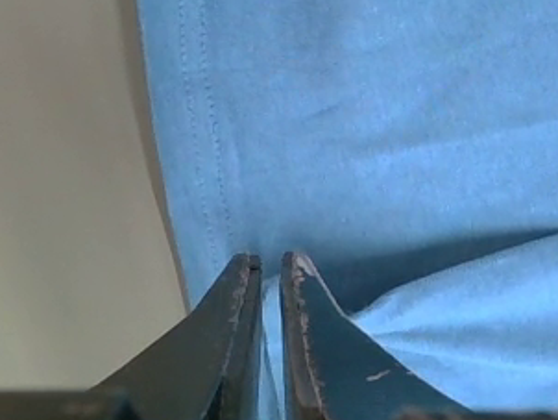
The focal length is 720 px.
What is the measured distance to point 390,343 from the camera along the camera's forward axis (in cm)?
23.3

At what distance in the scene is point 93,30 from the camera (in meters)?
0.201

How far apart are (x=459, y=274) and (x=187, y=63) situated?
10.3cm

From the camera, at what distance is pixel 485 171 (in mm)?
221

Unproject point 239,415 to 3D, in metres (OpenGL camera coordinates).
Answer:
(-0.005, -0.027, -0.097)

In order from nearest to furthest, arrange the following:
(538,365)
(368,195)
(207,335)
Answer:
(207,335)
(368,195)
(538,365)

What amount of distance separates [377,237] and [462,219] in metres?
0.027

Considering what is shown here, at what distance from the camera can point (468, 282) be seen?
222 millimetres

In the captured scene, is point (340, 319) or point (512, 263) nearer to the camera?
point (340, 319)

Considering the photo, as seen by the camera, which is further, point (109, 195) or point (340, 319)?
point (109, 195)

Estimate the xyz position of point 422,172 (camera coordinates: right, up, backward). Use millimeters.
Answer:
(43, 11, -220)

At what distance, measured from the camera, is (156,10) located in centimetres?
19.8

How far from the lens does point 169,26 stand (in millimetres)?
200

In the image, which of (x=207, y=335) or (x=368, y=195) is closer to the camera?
(x=207, y=335)

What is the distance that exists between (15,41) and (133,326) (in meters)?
0.097

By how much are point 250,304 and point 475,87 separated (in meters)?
0.122

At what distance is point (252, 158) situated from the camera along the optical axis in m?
0.216

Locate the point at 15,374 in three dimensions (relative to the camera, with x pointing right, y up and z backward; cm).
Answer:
(-8.9, -5.5, -24.3)

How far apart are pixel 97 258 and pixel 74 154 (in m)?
0.035

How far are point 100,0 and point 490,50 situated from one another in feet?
0.367

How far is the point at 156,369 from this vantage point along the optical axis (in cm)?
8.8

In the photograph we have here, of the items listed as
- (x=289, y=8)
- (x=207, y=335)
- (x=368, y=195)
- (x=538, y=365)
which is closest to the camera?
(x=207, y=335)

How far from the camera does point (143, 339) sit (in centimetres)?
23.9
